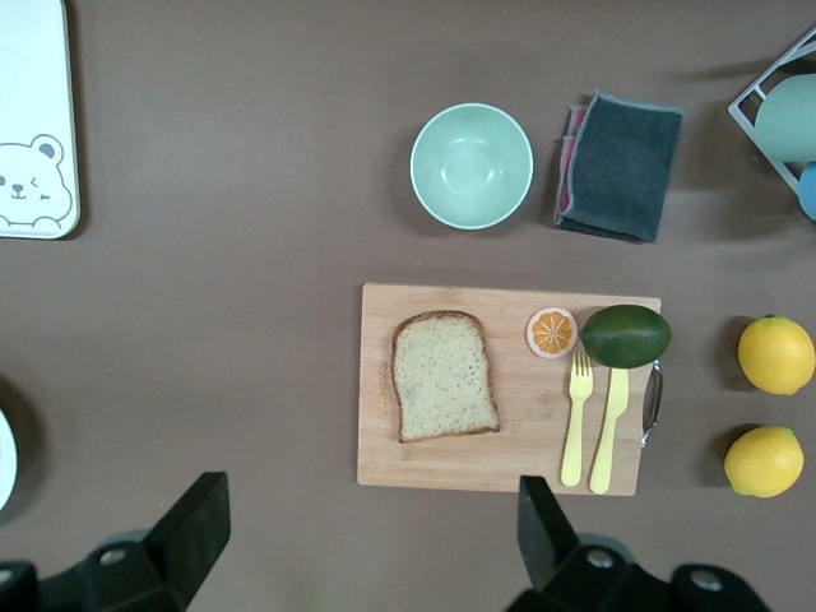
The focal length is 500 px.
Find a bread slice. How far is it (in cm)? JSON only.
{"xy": [440, 362], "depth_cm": 55.3}
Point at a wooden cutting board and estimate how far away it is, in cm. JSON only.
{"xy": [531, 385], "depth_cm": 55.9}
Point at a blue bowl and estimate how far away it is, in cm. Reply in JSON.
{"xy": [472, 156], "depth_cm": 51.9}
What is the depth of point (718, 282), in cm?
55.1
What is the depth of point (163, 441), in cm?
58.8
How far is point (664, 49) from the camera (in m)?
0.51
